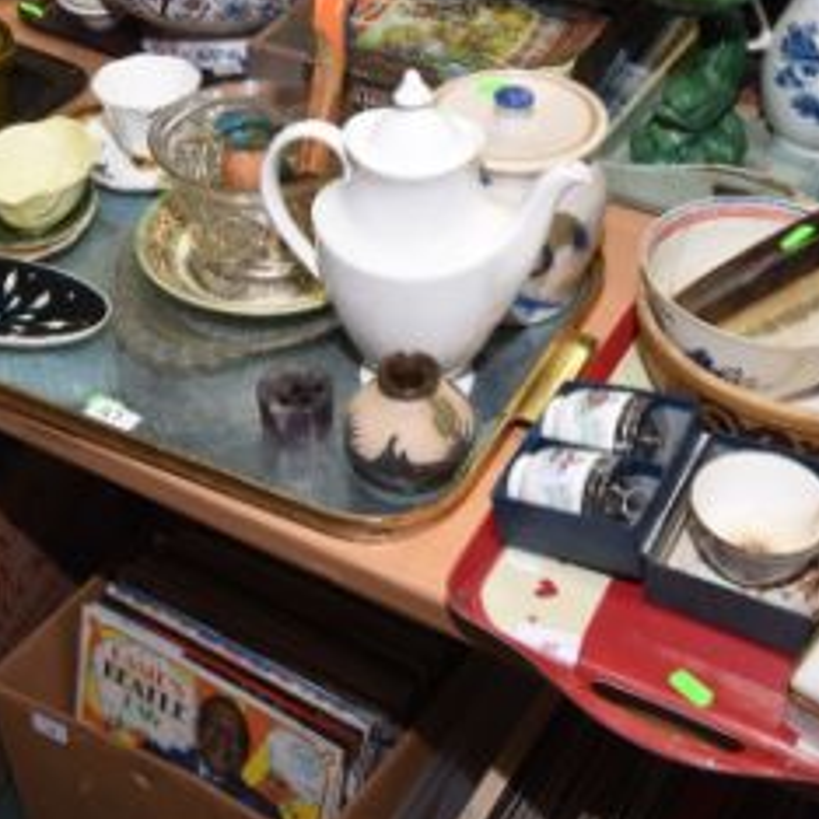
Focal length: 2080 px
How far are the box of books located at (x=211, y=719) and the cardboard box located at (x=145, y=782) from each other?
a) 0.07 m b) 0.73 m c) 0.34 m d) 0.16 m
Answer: a
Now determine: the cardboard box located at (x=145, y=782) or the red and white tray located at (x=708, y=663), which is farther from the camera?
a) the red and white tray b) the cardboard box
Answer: b
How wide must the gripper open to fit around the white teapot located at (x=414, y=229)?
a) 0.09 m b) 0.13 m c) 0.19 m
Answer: c
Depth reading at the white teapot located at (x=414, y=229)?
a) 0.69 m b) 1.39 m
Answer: b
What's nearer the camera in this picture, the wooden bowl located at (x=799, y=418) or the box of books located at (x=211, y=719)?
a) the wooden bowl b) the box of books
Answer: a
